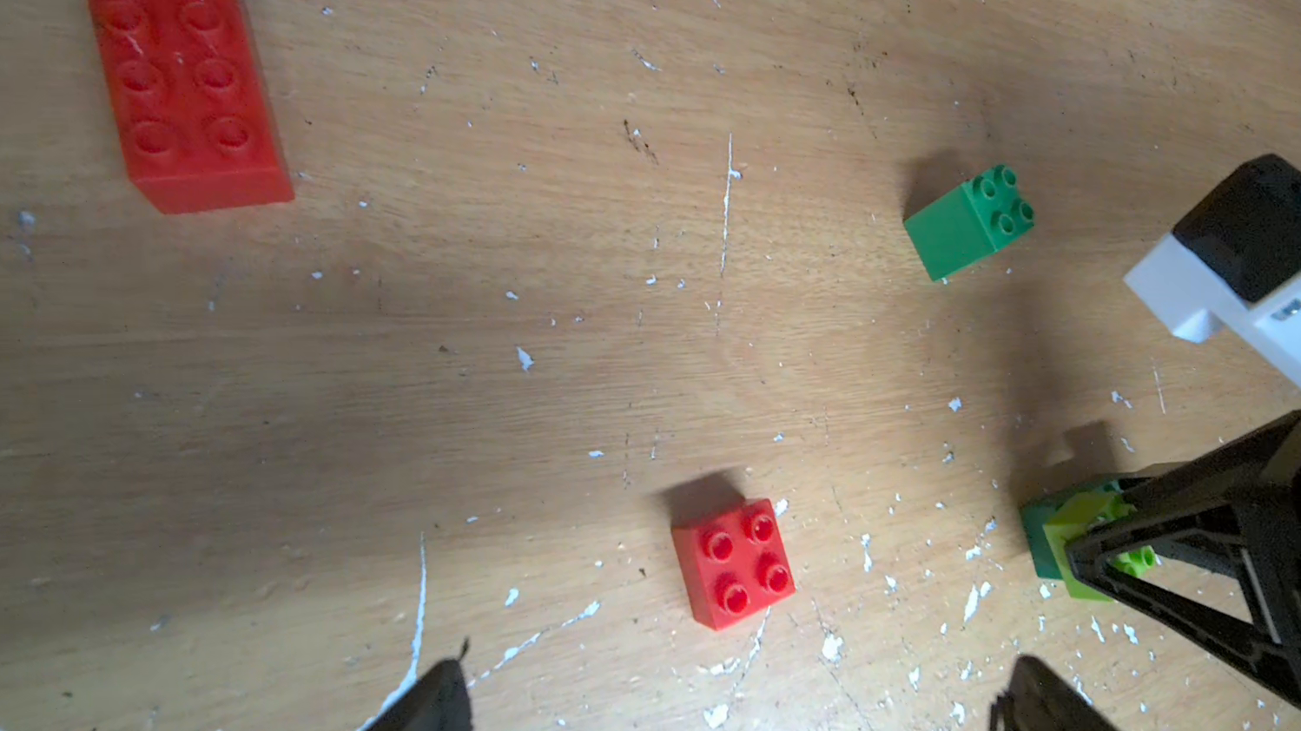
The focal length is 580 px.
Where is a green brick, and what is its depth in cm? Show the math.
Location: (979, 216)
Edge pixels: (953, 190), (988, 255)
Size in pixels = sqrt((988 - 953)**2 + (255 - 190)**2) = 74 px
Actual size ~ 3.1 cm
Depth = focal length * actual size / size in pixels = 580 * 3.1 / 74 = 24.3 cm
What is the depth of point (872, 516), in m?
0.244
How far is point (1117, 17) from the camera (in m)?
0.416
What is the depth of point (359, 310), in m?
0.181
